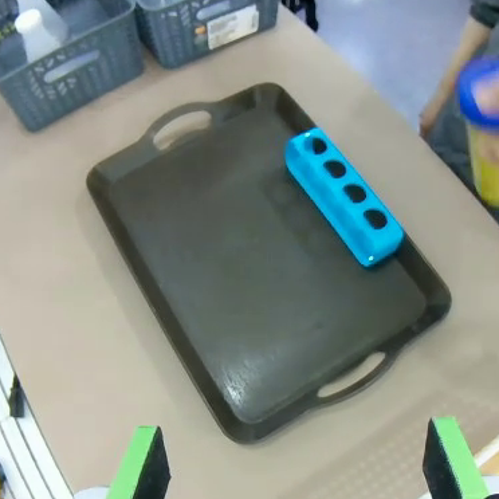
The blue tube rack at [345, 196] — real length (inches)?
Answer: around 7.0in
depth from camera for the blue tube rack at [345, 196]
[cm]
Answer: around 53.9cm
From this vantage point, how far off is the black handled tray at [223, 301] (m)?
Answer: around 0.536m
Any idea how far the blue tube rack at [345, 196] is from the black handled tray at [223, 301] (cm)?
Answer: around 18.0cm
